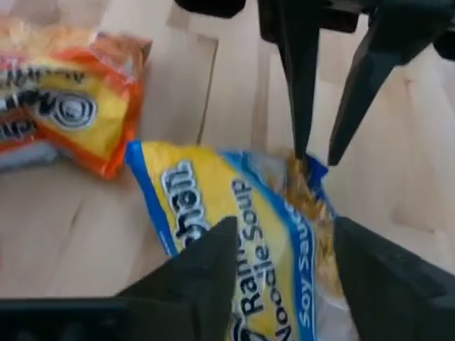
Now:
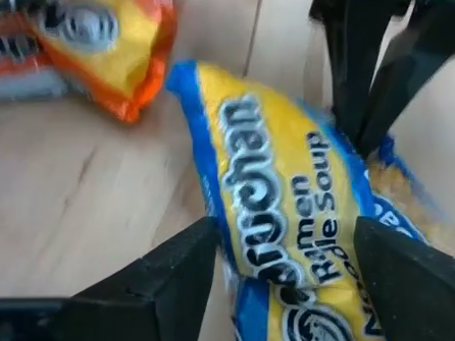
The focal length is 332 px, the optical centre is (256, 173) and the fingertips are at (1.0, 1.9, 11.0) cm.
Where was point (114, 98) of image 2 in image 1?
[95, 160]
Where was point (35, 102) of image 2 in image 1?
[32, 167]
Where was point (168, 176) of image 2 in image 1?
[140, 223]
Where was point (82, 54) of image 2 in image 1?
[68, 130]
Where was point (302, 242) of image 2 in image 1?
[240, 269]
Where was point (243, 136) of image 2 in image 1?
[181, 197]
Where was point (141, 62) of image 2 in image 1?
[115, 132]
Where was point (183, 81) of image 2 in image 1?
[134, 159]
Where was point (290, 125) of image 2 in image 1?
[218, 179]
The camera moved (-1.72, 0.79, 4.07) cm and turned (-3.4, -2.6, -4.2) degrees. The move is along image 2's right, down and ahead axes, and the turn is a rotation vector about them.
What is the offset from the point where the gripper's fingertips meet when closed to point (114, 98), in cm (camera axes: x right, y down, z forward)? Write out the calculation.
Same point in image 1: (95, 160)
Lens distortion: small
Without the rotation = (95, 160) rotated by (3.4, 2.6, 4.2) degrees = (115, 130)
Disparity in y = 130 - 98 = 32 px
Pixels from centre = 130 - 173 = -43 px
Depth = (focal length * move down - pixels from centre * move ahead) / disparity = (332 * 0.79 - (-43) * 4.07) / 32 = (262.28 - (-175.01)) / 32 = 437.29 / 32 = 13.7 cm
Right of the camera = (x - centre x) * depth / focal length = (114 - 256) * 13.7 / 332 = -5.9 cm
Down from the camera = (y - centre y) * depth / focal length = (98 - 173) * 13.7 / 332 = -3.1 cm
From the fingertips = (right, down, depth) - fingertips = (-5.9, -3.1, 13.7) - (1.0, 1.9, 11.0) = (-6.9, -5.0, 2.7) cm
Would the fingertips close on that exact spot? no
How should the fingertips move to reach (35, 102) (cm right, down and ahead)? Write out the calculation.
Same point in image 1: (32, 167)
Lens distortion: small
Without the rotation = (32, 167) rotated by (3.4, 2.6, 4.2) degrees = (54, 132)
Disparity in y = 132 - 102 = 30 px
Pixels from centre = 132 - 173 = -41 px
Depth = (focal length * move down - pixels from centre * move ahead) / disparity = (332 * 0.79 - (-41) * 4.07) / 30 = (262.28 - (-166.87)) / 30 = 429.15 / 30 = 14.3 cm
Right of the camera: about -9.7 cm
Down from the camera: about -3.1 cm
From the fingertips = (right, down, depth) - fingertips = (-9.7, -3.1, 14.3) - (1.0, 1.9, 11.0) = (-10.7, -5.0, 3.3) cm
Would the fingertips close on that exact spot? no
